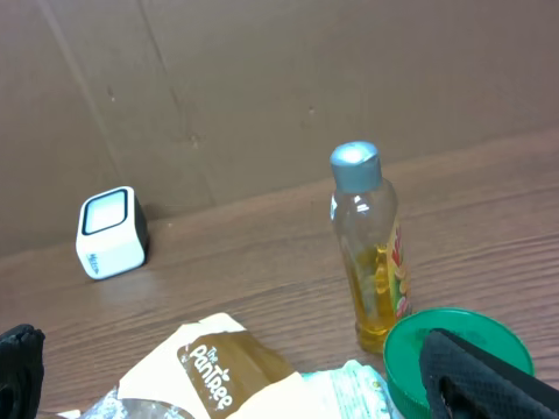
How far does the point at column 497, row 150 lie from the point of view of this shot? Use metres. 0.552 meters.
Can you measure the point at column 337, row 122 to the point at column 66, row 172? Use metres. 0.470 meters.
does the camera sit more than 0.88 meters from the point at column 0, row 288 Nope.
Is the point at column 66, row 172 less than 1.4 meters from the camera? Yep.
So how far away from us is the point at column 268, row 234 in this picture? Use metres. 0.514 meters.
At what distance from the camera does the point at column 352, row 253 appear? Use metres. 0.268 meters.
